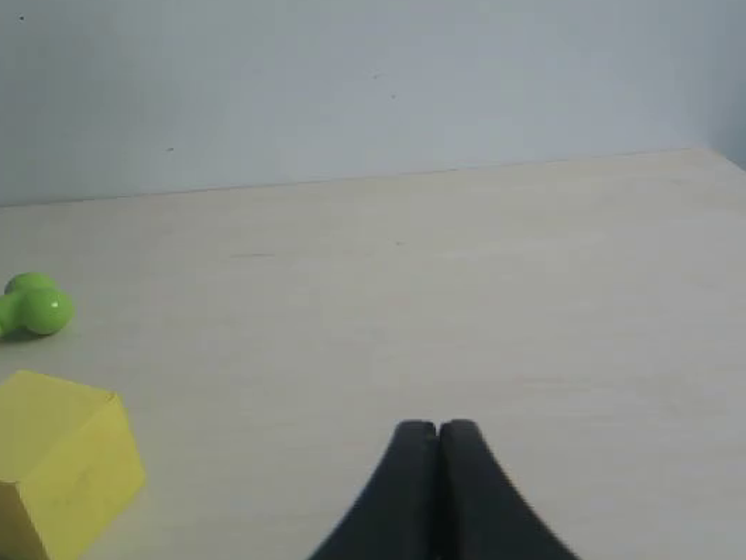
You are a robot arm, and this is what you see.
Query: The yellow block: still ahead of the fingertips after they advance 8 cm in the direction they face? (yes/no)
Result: Yes.
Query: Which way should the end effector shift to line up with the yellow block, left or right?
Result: Left.
